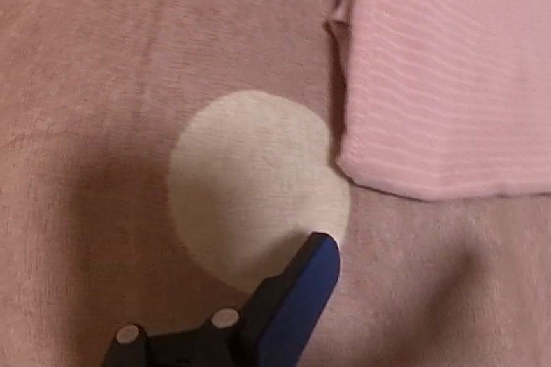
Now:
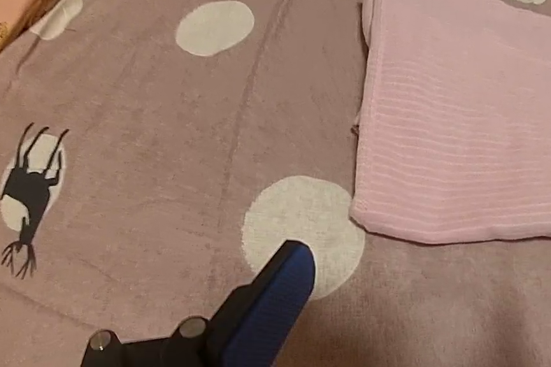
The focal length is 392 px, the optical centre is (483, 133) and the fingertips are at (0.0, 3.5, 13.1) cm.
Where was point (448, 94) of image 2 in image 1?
[459, 0]
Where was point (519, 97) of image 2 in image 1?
[524, 19]
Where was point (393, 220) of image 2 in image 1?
[393, 171]
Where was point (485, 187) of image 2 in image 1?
[491, 127]
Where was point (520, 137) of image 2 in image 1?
[525, 68]
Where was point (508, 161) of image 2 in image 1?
[513, 97]
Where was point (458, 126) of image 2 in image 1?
[467, 43]
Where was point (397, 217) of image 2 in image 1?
[398, 167]
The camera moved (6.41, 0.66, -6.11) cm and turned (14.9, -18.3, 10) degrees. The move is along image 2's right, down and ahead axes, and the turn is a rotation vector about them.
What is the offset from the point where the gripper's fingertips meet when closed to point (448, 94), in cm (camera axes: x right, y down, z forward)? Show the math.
Same point in image 1: (459, 0)
Lens distortion: small
Without the rotation = (459, 0) rotated by (-14.9, 18.3, -10) degrees = (571, 100)
Parallax in x = 571 - 448 = 123 px
Pixels from centre = 571 - 483 = 88 px
Depth = (focal length * move right - pixels from centre * move ahead) / parallax = (392 * 6.41 - 88 * (-6.11)) / 123 = (2512.72 - (-537.68)) / 123 = 3050.4 / 123 = 24.8 cm
Right of the camera = (x - centre x) * depth / focal length = (448 - 483) * 24.8 / 392 = -2.2 cm
Down from the camera = (y - centre y) * depth / focal length = (94 - 133) * 24.8 / 392 = -2.5 cm
From the fingertips = (right, down, depth) - fingertips = (-2.2, -2.5, 24.8) - (0.0, 3.5, 13.1) = (-2.2, -6.0, 11.7) cm
Between the fingers? no
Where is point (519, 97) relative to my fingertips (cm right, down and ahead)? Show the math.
Same point in image 1: (524, 19)
Lens distortion: small
Without the rotation = (524, 19) rotated by (-14.9, 18.3, -10) degrees = (642, 103)
Parallax in x = 642 - 519 = 123 px
Pixels from centre = 642 - 483 = 159 px
Depth = (focal length * move right - pixels from centre * move ahead) / parallax = (392 * 6.41 - 159 * (-6.11)) / 123 = (2512.72 - (-971.49)) / 123 = 3484.21 / 123 = 28.3 cm
Right of the camera = (x - centre x) * depth / focal length = (519 - 483) * 28.3 / 392 = 2.6 cm
Down from the camera = (y - centre y) * depth / focal length = (97 - 133) * 28.3 / 392 = -2.6 cm
From the fingertips = (right, down, depth) - fingertips = (2.6, -2.6, 28.3) - (0.0, 3.5, 13.1) = (2.6, -6.1, 15.2) cm
Between the fingers? no
